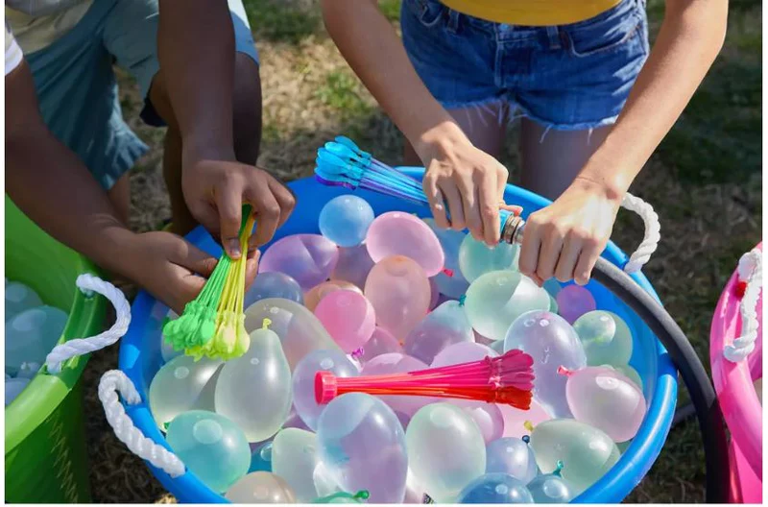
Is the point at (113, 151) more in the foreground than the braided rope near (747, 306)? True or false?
False
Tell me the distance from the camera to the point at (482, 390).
1.096 m
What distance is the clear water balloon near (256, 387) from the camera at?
1.090 m
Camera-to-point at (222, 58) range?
1.219 m
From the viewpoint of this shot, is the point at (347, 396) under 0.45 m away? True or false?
False
